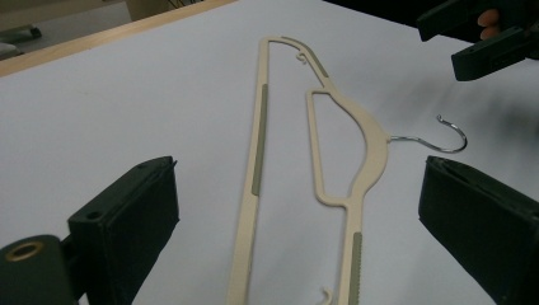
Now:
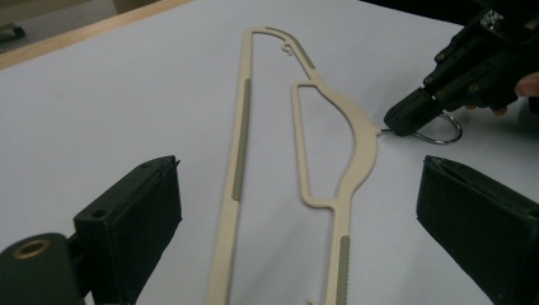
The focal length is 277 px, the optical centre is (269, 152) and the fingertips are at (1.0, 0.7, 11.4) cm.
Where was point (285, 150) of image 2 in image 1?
[300, 152]
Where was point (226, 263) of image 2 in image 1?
[247, 252]
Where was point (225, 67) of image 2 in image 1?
[243, 73]
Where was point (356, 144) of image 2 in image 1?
[367, 149]
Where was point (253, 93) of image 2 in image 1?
[270, 98]
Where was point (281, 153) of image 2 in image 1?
[297, 154]
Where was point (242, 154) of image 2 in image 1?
[260, 153]
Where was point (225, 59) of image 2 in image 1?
[243, 65]
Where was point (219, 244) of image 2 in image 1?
[239, 235]
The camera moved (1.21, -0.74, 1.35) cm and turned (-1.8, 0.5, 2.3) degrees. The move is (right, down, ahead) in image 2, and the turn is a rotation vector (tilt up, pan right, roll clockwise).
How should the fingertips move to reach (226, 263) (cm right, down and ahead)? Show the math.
In image 1: (247, 252)
Lens distortion: small
Corrected for the turn = (247, 252) rotated by (1.8, -0.5, -2.3) degrees = (249, 243)
Parallax in x = 249 − 226 = 23 px
Pixels from centre = 249 − 269 = -20 px
Depth = (focal length × move right − pixels from centre × move ahead) ÷ parallax = (277 × 1.21 − (-20) × 1.35) ÷ 23 = (335.17 − (-27)) ÷ 23 = 362.17 ÷ 23 = 15.7 cm
Right of the camera = (x − centre x) × depth ÷ focal length = (226 − 269) × 15.7 ÷ 277 = -2.4 cm
Down from the camera = (y − centre y) × depth ÷ focal length = (263 − 152) × 15.7 ÷ 277 = 6.3 cm
Offset = (right, down, depth) − fingertips = (-2.4, 6.3, 15.7) − (1.0, 0.7, 11.4) = (-3.4, 5.6, 4.3) cm
Between the fingers? no
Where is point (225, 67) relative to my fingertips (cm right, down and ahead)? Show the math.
In image 1: (243, 73)
Lens distortion: small
Corrected for the turn = (243, 73) rotated by (1.8, -0.5, -2.3) degrees = (237, 65)
Parallax in x = 237 − 225 = 12 px
Pixels from centre = 237 − 269 = -32 px
Depth = (focal length × move right − pixels from centre × move ahead) ÷ parallax = (277 × 1.21 − (-32) × 1.35) ÷ 12 = (335.17 − (-43.2)) ÷ 12 = 378.37 ÷ 12 = 31.5 cm
Right of the camera = (x − centre x) × depth ÷ focal length = (225 − 269) × 31.5 ÷ 277 = -5.0 cm
Down from the camera = (y − centre y) × depth ÷ focal length = (67 − 152) × 31.5 ÷ 277 = -9.7 cm
Offset = (right, down, depth) − fingertips = (-5.0, -9.7, 31.5) − (1.0, 0.7, 11.4) = (-6.0, -10.4, 20.1) cm
Between the fingers? no
